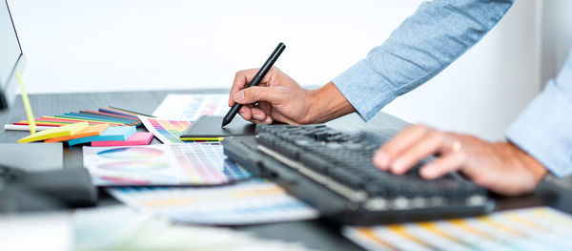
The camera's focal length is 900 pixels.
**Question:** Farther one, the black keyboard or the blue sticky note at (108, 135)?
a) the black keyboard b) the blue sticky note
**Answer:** b)

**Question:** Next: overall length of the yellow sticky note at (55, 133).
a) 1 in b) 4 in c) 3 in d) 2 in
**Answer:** b)

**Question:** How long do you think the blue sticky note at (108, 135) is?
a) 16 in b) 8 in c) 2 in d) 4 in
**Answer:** d)

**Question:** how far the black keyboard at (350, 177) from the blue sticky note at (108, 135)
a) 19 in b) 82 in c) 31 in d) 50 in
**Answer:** a)

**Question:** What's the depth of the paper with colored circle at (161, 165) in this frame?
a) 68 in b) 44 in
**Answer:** b)

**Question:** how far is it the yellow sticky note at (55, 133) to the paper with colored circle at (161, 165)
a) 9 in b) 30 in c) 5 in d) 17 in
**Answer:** a)

